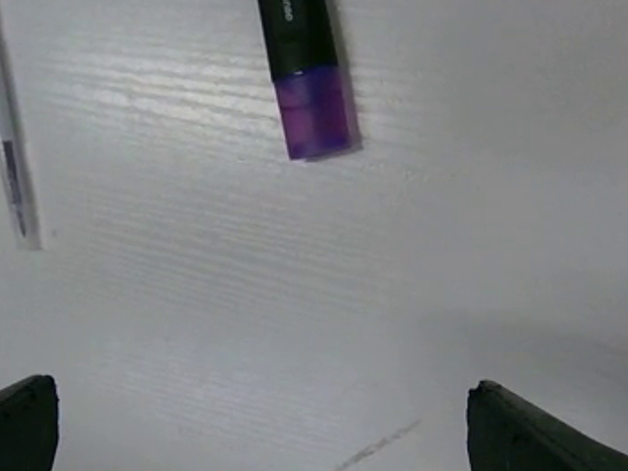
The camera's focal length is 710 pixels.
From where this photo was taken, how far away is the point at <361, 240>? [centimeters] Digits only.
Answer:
29.8
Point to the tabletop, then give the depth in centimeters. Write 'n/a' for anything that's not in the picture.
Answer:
<596, 145>, 26.9 centimeters
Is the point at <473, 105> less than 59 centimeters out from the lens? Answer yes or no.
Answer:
Yes
